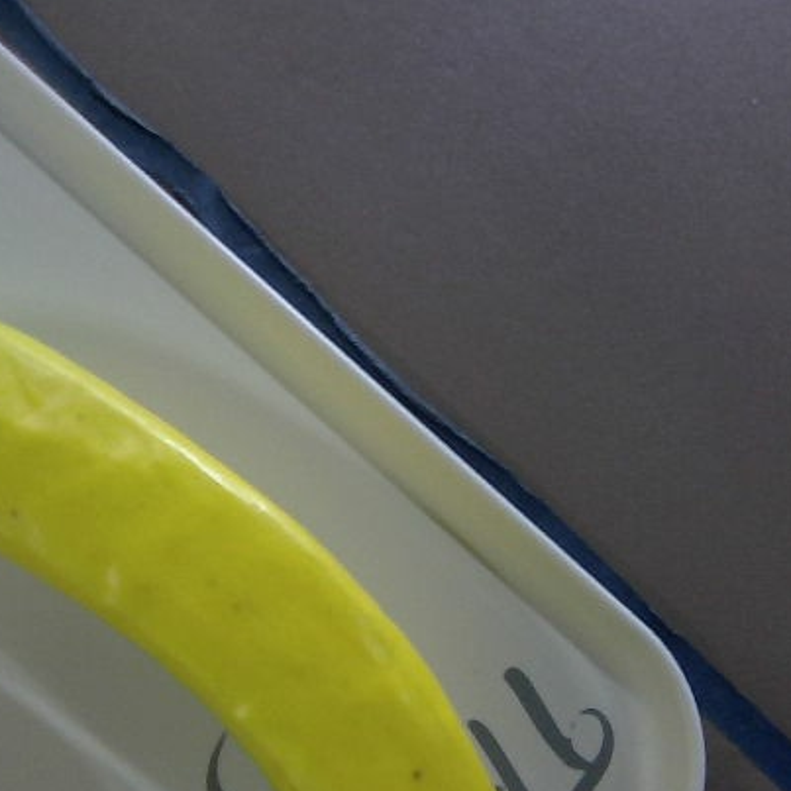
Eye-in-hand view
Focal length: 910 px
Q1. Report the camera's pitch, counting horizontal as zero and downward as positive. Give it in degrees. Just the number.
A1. 71

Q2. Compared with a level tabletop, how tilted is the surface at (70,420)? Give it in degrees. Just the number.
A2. 20

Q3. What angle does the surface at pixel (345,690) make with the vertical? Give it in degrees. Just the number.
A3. 84

